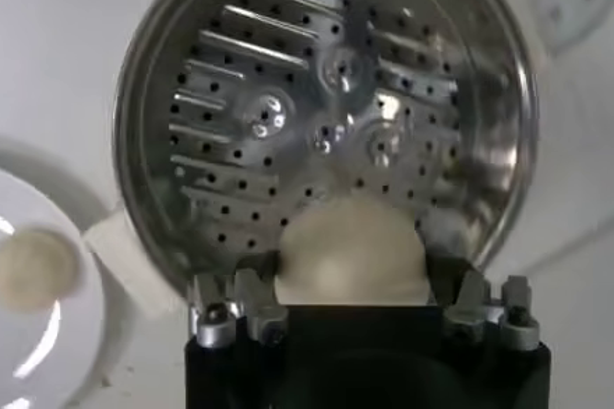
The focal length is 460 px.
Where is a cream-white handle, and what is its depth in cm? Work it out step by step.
Position in the image: (112, 240)
Edge pixels: (101, 221), (164, 315)
Apparent size = sqrt((164 - 101)**2 + (315 - 221)**2) = 113 px
True size ~ 7.7 cm
Depth = focal length * true size / apparent size = 460 * 7.7 / 113 = 31.3 cm
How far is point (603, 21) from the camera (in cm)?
58.1
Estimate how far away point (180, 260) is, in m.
0.317
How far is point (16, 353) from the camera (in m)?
0.478
